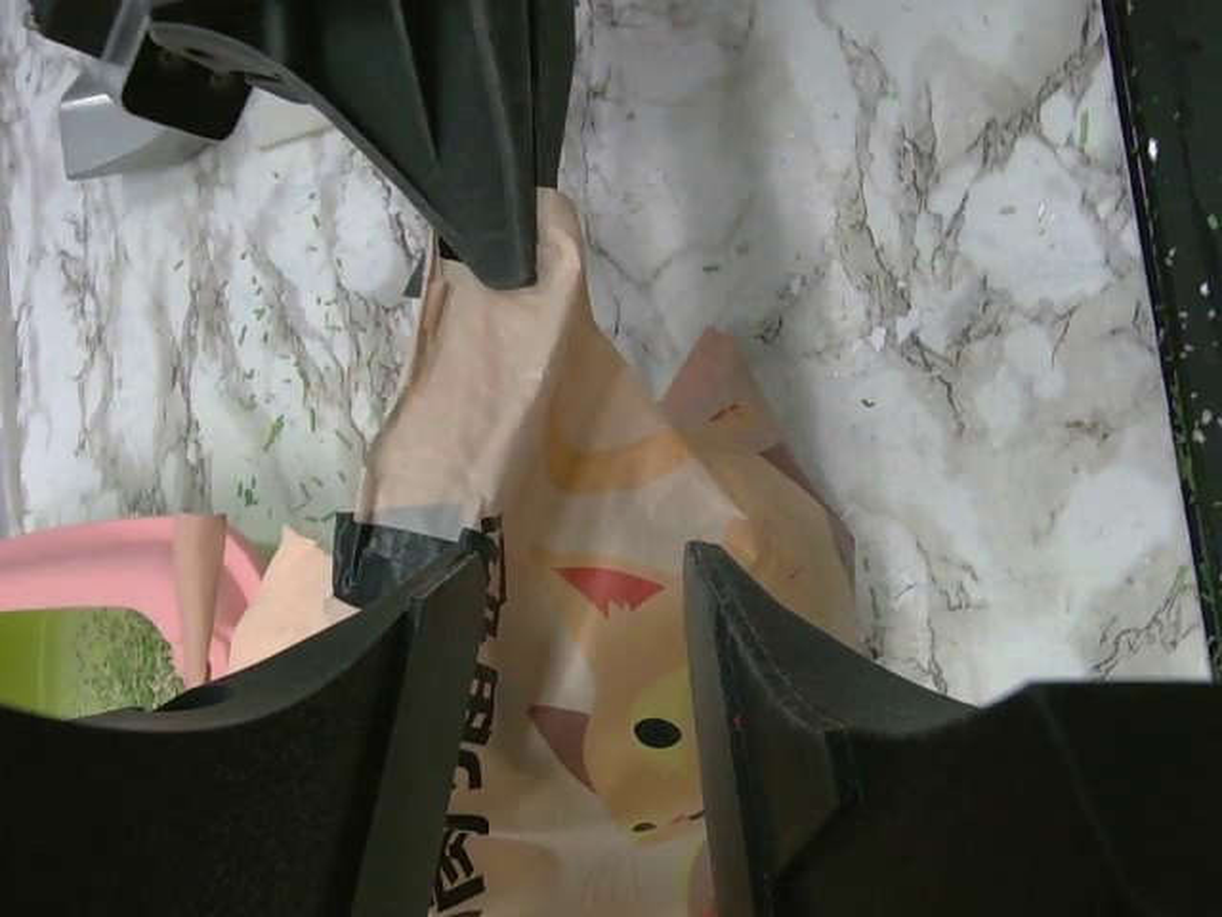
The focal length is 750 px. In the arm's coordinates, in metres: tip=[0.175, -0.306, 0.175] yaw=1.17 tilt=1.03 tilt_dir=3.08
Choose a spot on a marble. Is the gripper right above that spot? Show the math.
Marble: at (875, 190)
Where the gripper would land: (672, 552)
Offset right in the image: about 0.035 m
Offset up in the image: about 0.129 m
Image right, in the arm's axes = (cos(yaw), sin(yaw)) = (cos(1.17), sin(1.17)) = (0.390, 0.921)
Image up, in the arm's axes = (-sin(yaw), cos(yaw)) = (-0.921, 0.390)
Move = offset right * image right + offset up * image up = 0.035 * (0.390, 0.921) + 0.129 * (-0.921, 0.390) = (-0.105, 0.083) m
Target = tip + move = (0.175, -0.306) + (-0.105, 0.083) = (0.070, -0.223) m
Length of the move = sqrt((-0.105)^2 + 0.083^2) = 0.134 m
Lined up (within 0.02 m)? 0.134 >= 0.02, so no
